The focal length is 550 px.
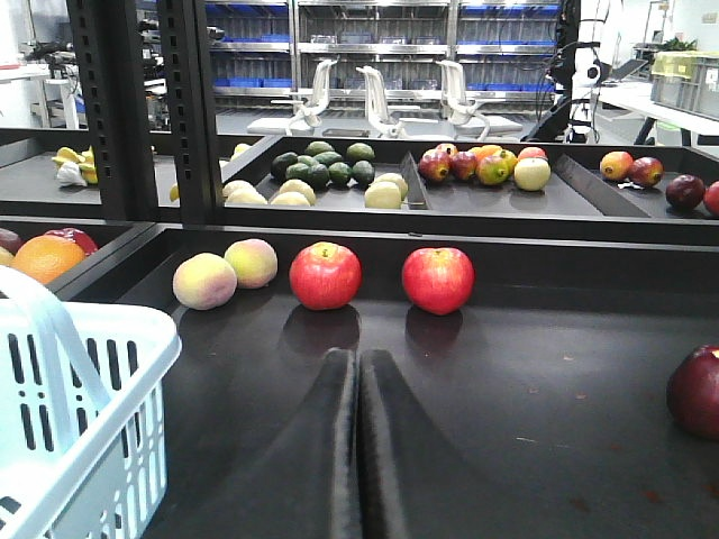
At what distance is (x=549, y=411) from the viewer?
56.2 cm

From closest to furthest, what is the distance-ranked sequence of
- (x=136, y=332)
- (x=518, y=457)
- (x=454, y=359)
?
(x=136, y=332) → (x=518, y=457) → (x=454, y=359)

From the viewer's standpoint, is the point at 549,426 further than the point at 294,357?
No

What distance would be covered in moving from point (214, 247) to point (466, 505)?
2.786ft

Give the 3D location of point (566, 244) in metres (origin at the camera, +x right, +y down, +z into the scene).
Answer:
(0.313, -0.012, 0.826)

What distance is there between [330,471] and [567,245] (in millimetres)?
814

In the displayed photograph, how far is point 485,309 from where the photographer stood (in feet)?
2.537

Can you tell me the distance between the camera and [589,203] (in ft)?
4.140

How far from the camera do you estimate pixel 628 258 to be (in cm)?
81.9

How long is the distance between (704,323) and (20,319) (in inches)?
30.80

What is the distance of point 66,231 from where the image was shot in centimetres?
85.5

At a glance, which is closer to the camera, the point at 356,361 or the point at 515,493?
the point at 356,361

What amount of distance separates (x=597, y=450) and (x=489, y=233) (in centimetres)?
47.8

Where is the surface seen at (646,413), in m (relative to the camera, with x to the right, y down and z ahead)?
(0.290, 0.161, 0.558)

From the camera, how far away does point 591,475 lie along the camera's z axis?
1.573ft

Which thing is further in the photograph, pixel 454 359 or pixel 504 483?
pixel 454 359

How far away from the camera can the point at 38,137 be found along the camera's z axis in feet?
5.552

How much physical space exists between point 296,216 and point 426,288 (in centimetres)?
32.2

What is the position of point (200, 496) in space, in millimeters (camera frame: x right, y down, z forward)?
(-126, 199, 457)

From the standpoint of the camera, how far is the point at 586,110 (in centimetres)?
216.7

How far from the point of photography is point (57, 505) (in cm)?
26.9

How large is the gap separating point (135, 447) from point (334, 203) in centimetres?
89.2

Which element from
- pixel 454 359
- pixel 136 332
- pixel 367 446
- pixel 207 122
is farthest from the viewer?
pixel 207 122
